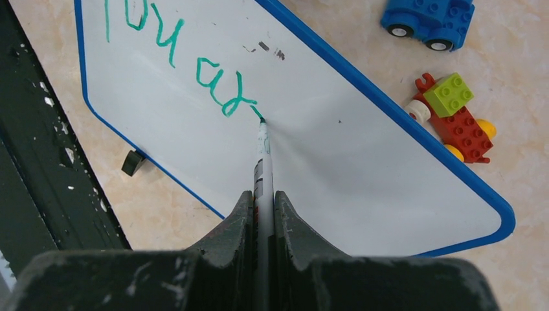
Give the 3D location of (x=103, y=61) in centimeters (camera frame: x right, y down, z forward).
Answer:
(-13.6, -7.6, 22.0)

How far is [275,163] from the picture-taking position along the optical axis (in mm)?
201

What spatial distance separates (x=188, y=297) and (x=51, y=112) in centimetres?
36.2

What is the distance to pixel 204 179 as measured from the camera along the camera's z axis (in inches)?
10.19

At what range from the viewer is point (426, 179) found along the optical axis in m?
0.151

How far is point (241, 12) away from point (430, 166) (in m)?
0.125

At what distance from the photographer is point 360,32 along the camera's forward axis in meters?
0.318

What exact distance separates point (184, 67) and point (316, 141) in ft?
0.325

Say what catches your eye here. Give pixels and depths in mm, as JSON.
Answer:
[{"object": "red-and-green brick toy", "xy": [456, 116], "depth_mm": 300}, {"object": "white marker", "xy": [262, 161], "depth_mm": 148}, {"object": "blue toy car", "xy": [428, 20], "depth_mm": 290}]

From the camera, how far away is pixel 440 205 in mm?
158

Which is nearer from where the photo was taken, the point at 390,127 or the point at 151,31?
the point at 390,127

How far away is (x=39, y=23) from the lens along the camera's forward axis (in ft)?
0.972

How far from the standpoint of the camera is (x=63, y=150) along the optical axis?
0.303 metres

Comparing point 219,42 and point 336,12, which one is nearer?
point 219,42

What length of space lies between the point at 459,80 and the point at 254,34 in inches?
9.30

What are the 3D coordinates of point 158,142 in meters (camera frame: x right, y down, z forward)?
(-0.107, -0.013, 0.258)

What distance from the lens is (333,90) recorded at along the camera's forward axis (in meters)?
0.143

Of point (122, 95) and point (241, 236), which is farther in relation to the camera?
point (122, 95)
